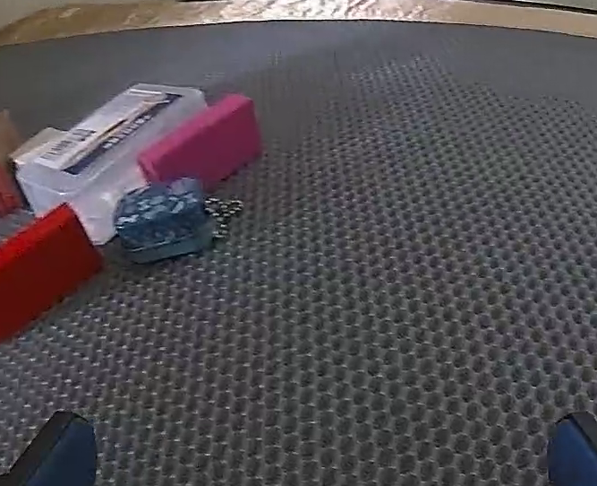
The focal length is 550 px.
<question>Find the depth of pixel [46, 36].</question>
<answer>54.8 centimeters</answer>
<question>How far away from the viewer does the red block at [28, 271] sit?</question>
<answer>17.6 centimeters</answer>
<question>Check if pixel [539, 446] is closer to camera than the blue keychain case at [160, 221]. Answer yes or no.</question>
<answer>Yes</answer>
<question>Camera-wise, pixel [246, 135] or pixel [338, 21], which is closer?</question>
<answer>Pixel [246, 135]</answer>
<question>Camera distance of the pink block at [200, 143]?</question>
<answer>21.1 centimeters</answer>
